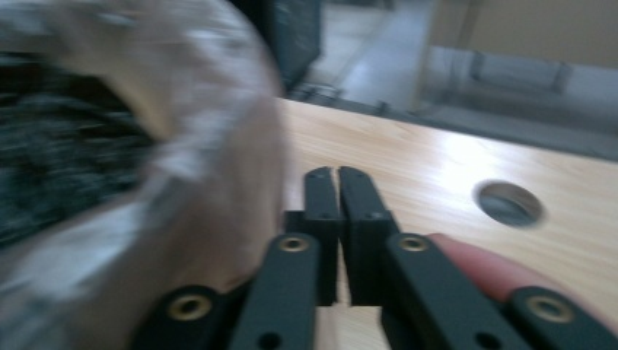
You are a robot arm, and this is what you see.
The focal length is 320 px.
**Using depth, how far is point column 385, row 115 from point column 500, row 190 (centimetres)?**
127 cm

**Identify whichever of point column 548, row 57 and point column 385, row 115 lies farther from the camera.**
Point column 385, row 115

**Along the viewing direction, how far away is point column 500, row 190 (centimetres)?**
26 cm

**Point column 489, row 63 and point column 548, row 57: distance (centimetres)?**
77 cm

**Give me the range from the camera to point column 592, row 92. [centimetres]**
159 cm

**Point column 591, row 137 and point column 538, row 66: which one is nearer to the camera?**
Point column 591, row 137

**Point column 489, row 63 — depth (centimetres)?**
186 cm

